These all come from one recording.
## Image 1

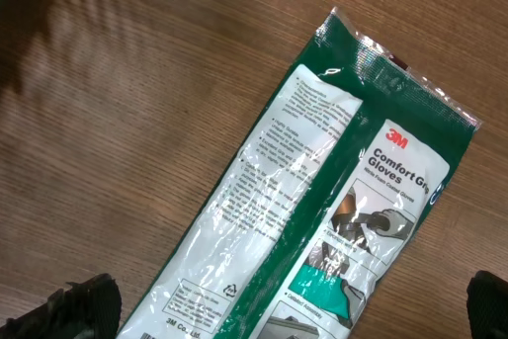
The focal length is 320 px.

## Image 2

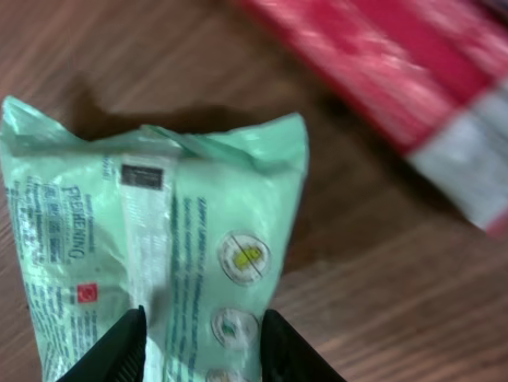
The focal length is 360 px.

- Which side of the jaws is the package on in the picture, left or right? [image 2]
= right
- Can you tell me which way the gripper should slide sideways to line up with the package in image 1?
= right
